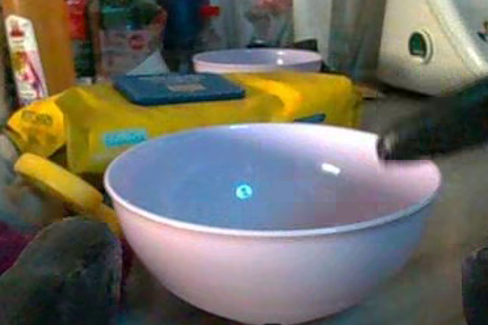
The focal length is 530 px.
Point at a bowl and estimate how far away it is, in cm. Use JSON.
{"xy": [273, 216], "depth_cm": 28.3}
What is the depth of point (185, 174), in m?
0.274
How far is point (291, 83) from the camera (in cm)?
42.4
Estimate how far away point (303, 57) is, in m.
0.600
